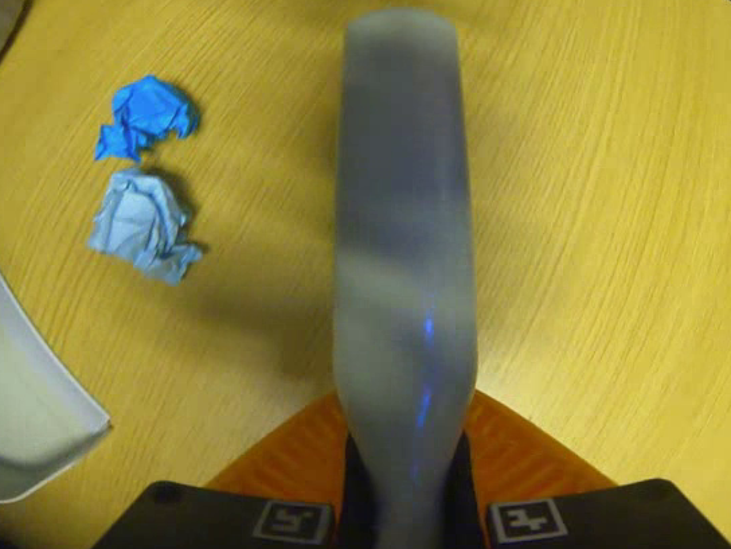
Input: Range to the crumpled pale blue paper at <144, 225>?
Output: Around 160 millimeters.
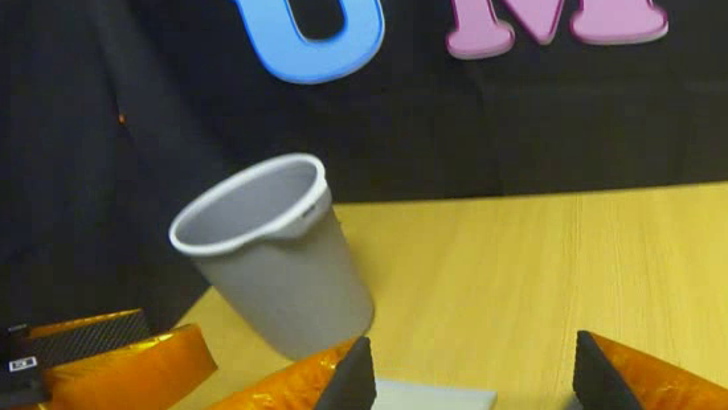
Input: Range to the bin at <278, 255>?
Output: Around 423 millimeters.
